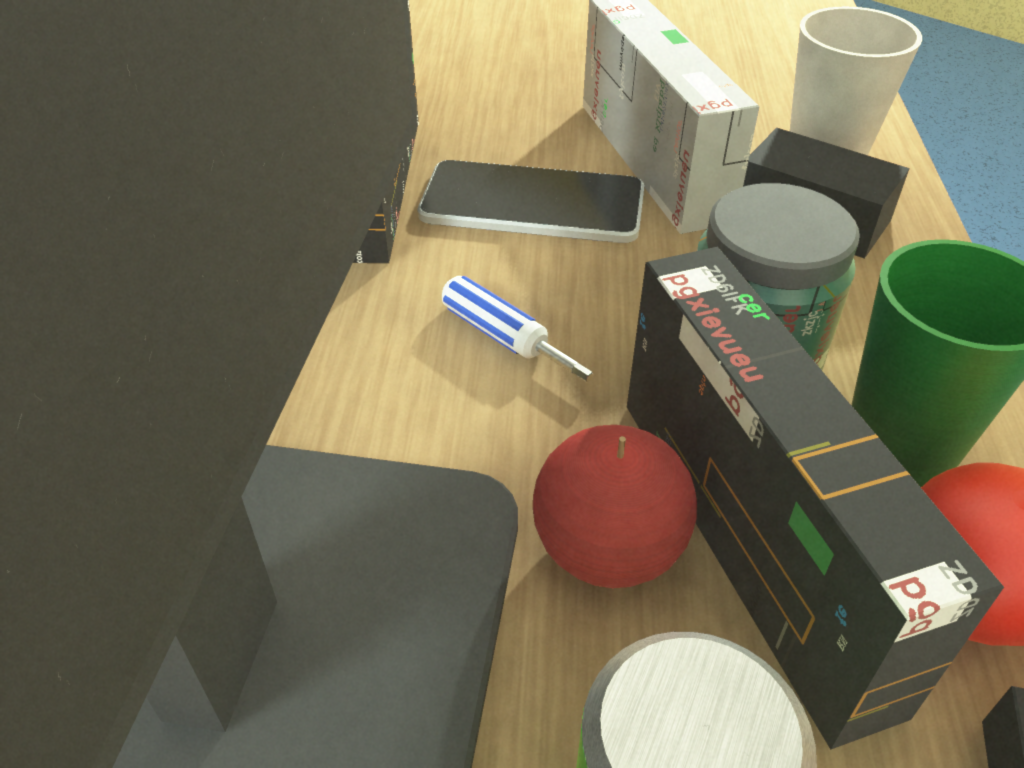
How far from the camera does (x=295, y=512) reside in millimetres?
399

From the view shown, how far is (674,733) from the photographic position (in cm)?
20.2

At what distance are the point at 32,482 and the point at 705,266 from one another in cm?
28.3

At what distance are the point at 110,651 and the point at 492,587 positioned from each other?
176 mm

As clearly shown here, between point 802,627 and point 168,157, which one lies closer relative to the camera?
point 168,157

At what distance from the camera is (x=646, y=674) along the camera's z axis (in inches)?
8.35

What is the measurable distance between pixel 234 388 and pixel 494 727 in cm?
16.3

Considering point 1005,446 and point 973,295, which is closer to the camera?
point 973,295

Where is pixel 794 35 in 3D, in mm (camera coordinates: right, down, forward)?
(243, -300, 773)

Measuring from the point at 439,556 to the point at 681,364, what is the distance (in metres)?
0.131

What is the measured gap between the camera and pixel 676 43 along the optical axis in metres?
0.574

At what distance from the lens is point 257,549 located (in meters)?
0.339

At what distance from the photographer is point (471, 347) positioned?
0.491 m

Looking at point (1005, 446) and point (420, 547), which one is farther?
point (1005, 446)

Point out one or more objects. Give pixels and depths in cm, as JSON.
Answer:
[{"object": "phone", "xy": [533, 201], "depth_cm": 57.7}, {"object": "box", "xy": [666, 109], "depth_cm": 54.6}]

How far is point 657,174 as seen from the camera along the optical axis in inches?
22.77

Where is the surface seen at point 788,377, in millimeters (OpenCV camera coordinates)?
(105, -2, 341)

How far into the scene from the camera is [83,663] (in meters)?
0.212
